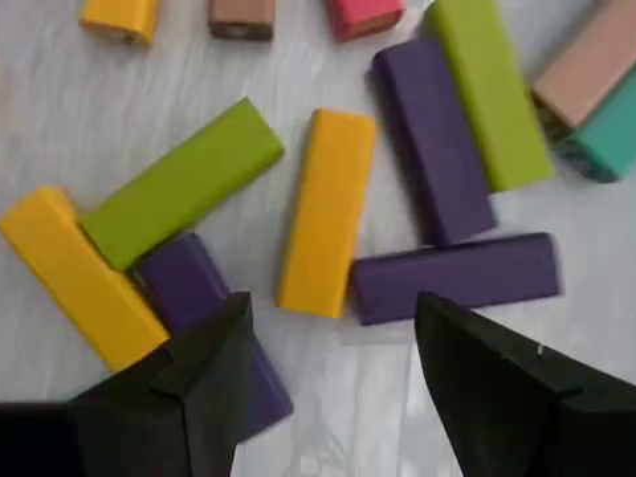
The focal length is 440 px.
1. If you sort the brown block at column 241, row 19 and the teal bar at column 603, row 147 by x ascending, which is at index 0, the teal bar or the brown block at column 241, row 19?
The brown block.
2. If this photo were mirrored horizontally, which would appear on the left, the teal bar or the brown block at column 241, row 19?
The teal bar.
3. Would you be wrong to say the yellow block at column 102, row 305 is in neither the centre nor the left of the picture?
Yes.
